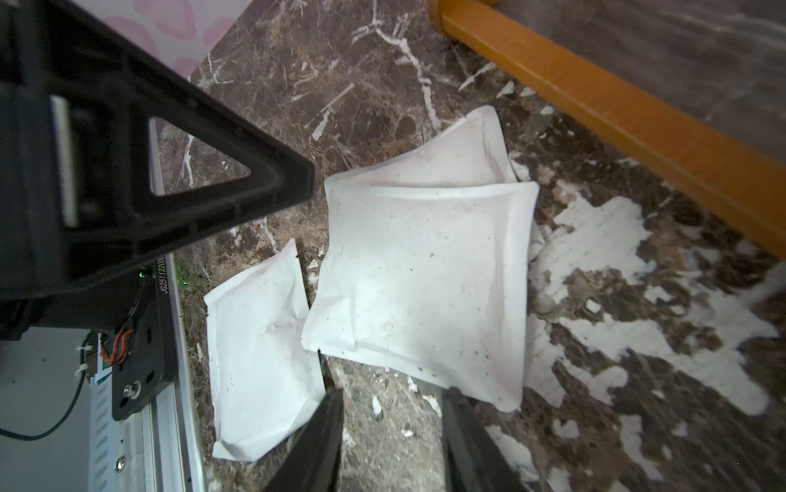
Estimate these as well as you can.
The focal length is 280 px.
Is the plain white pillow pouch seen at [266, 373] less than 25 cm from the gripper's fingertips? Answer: Yes.
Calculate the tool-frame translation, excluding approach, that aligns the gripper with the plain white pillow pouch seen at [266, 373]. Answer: 7.9 cm left, 5.5 cm down.
